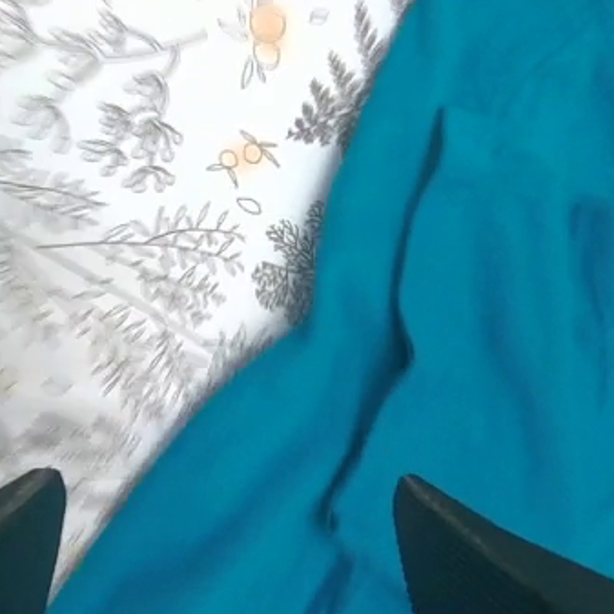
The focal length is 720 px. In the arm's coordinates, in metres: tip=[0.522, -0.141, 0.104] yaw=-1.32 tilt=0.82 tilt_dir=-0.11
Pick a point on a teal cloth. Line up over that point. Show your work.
Teal cloth: at (558, 328)
Where the gripper would land: (122, 423)
Offset right in the picture ~ 0.167 m
Offset up in the picture ~ 0.032 m
Picture right, in the arm's axes = (cos(yaw), sin(yaw)) = (cos(-1.32), sin(-1.32)) = (0.248, -0.969)
Picture up, in the arm's axes = (-sin(yaw), cos(yaw)) = (0.969, 0.248)
Move = offset right * picture right + offset up * picture up = 0.167 * (0.248, -0.969) + 0.032 * (0.969, 0.248) = (0.072, -0.154) m
Target = tip + move = (0.522, -0.141) + (0.072, -0.154) = (0.594, -0.295) m
Length of the move = sqrt(0.072**2 + (-0.154)**2) = 0.170 m
Lined up before moving (within 0.02 m)? 0.170 >= 0.02, so no
